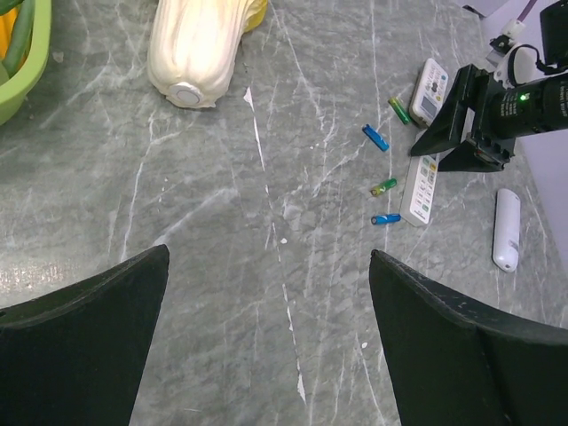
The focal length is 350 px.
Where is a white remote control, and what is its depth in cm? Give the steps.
Position in the image: (508, 212)
Opposite edges: (494, 229), (519, 230)
Size in pixels = sqrt((519 - 494)^2 + (230 - 229)^2) = 25 px
Actual size: about 4.1 cm
Depth = focal length * actual size / size in pixels = 350 * 4.1 / 25 = 57.4 cm
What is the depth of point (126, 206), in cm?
28.9
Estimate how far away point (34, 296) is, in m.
0.242
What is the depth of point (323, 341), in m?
0.348
